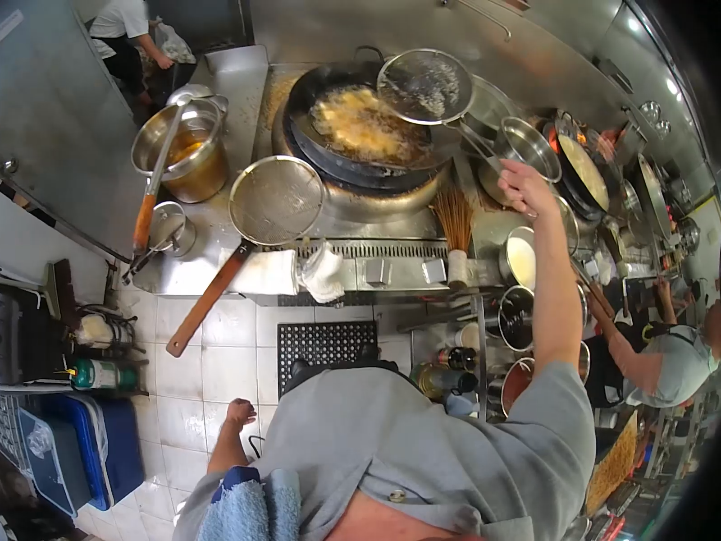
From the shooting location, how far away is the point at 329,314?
1329 mm

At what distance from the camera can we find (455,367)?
1009 mm

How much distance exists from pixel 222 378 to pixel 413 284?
1.062 meters

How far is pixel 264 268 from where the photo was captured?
58.6cm

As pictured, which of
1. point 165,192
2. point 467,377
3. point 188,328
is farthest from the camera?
point 467,377

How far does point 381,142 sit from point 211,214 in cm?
46.2

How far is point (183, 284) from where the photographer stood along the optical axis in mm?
559

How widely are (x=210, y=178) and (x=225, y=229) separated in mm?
132

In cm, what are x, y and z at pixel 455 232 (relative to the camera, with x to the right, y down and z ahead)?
(24.5, -9.6, 67.7)

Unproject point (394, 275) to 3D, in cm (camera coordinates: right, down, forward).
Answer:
(8.0, 1.1, 64.6)

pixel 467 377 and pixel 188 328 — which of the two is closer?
pixel 188 328

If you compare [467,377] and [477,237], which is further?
[467,377]

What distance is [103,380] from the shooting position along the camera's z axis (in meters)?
0.723

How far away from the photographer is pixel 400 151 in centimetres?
62.1

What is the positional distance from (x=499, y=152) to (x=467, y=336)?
0.802m

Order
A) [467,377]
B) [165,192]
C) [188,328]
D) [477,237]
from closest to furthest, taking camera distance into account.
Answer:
[188,328]
[165,192]
[477,237]
[467,377]

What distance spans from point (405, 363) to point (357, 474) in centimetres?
111.7

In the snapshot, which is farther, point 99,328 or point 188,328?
point 99,328

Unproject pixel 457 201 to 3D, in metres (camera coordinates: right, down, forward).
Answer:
(0.273, -0.188, 0.716)

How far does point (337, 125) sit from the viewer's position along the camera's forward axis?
61.5cm

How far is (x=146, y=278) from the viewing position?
1.735ft

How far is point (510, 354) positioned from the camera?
0.676 meters

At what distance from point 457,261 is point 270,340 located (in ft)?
3.177
